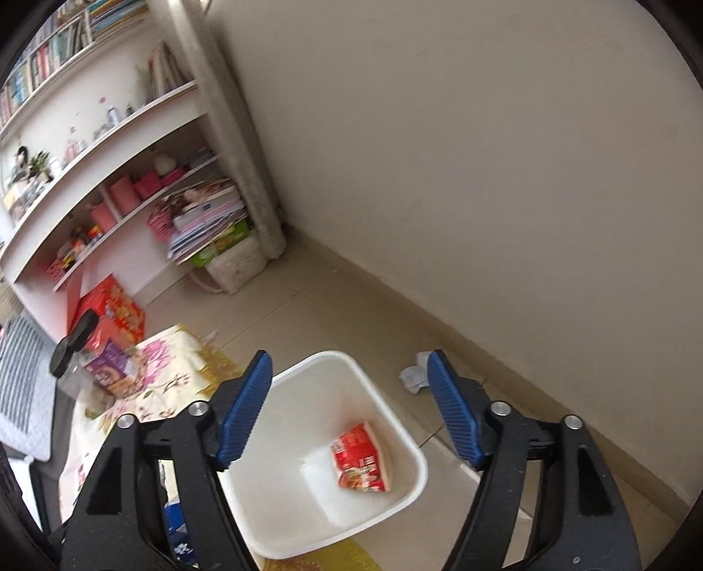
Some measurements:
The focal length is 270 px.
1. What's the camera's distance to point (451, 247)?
Approx. 16.4 in
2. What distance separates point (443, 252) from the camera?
Approx. 17.3 in
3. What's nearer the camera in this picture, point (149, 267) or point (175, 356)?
Point (175, 356)
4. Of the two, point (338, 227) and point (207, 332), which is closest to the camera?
Point (338, 227)
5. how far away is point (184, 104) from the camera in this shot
Approx. 22.5 in
